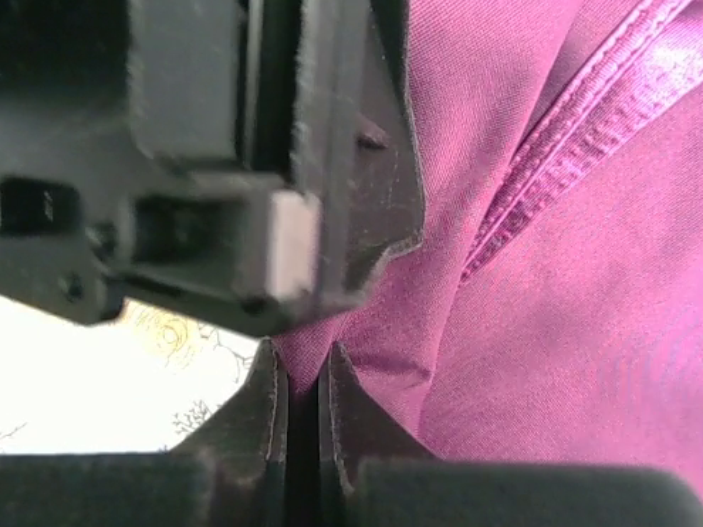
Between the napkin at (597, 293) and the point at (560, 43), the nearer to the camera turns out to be the point at (560, 43).
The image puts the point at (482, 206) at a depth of 14.8 cm.
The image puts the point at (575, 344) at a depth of 16.5 cm.
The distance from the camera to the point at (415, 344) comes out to 15.1 cm.
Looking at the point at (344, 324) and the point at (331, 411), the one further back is the point at (344, 324).
